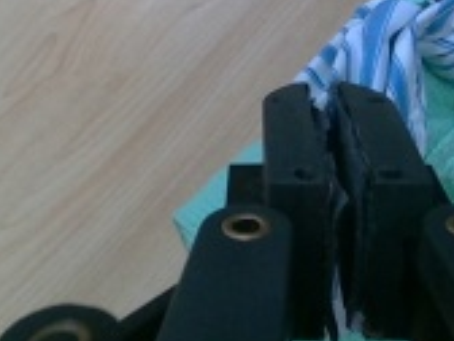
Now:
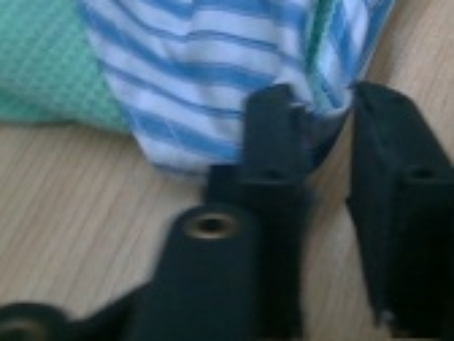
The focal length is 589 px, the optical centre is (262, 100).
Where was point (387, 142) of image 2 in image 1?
on the gripper
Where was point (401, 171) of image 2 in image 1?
on the gripper
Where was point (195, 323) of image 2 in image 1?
on the gripper
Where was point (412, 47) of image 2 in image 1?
out of view
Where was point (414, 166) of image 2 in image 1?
on the gripper
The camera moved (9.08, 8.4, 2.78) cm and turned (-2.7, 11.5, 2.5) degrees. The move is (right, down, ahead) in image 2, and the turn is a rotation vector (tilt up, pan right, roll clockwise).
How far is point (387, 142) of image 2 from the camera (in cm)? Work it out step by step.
Match in image 1: it moves with the camera, so can't triangulate
Depth by eye ≈ 8.3 cm
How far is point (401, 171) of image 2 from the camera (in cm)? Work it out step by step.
Match in image 1: it moves with the camera, so can't triangulate
Depth by eye ≈ 7.6 cm
